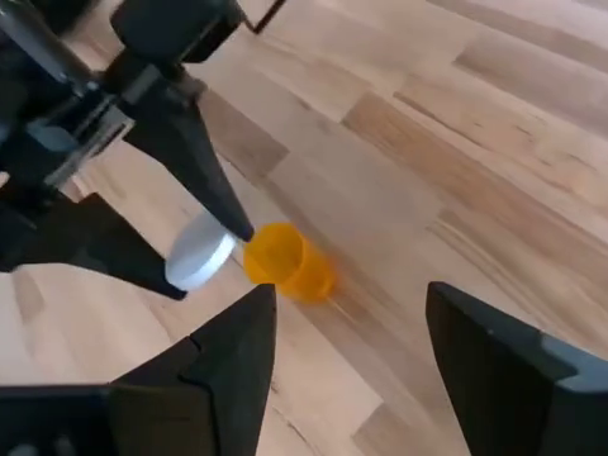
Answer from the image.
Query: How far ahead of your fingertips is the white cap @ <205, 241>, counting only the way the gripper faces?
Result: 3.7 inches.
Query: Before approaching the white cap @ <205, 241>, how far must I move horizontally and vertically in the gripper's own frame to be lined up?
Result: 2.7 inches left, 0.9 inches down.
